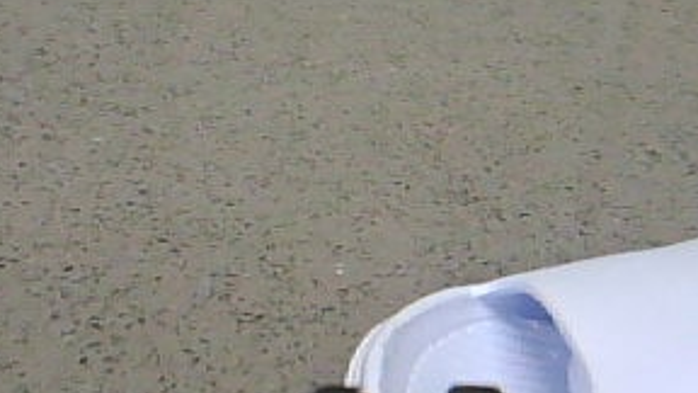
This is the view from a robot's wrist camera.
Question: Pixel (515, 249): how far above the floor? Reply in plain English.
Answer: Measured up from the floor, pixel (515, 249) is at 0.000 m.

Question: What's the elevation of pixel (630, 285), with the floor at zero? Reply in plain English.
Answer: Relative to the floor, the height of pixel (630, 285) is 0.050 m.

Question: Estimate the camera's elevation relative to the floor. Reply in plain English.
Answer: The camera is 0.221 m above the floor.

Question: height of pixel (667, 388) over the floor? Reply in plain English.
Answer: Relative to the floor, the height of pixel (667, 388) is 0.046 m.

